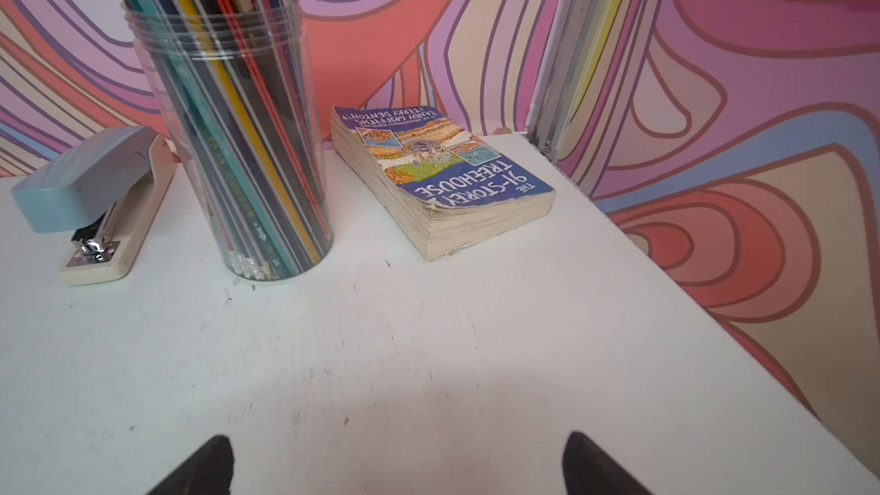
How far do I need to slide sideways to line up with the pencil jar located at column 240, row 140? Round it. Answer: Estimate: 0.09 m left.
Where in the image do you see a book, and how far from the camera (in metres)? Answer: column 436, row 175, 0.28 m
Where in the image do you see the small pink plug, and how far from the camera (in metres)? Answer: I can't find the small pink plug in this picture.
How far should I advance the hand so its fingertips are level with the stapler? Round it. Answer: Estimated 0.15 m.
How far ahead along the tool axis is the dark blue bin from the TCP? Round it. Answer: There isn't a dark blue bin in this view.
